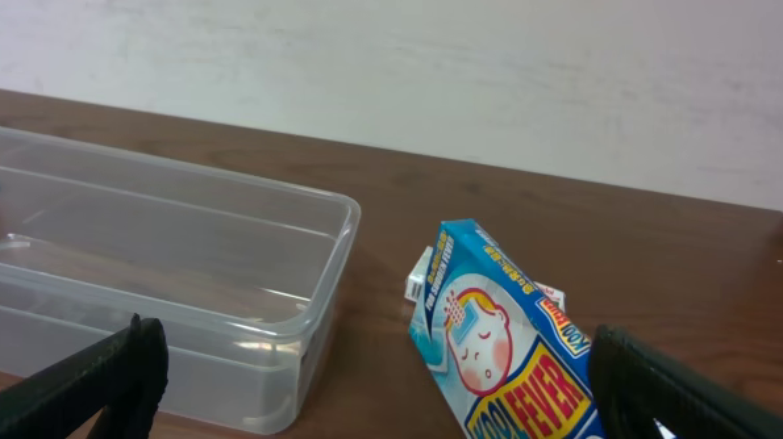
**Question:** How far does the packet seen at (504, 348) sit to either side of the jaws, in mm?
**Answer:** The lateral move that lines the hand up with the packet seen at (504, 348) is 67 millimetres to the right.

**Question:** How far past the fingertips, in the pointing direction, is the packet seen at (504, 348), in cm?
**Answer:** To be level with the packet seen at (504, 348), the gripper must still advance 10 centimetres.

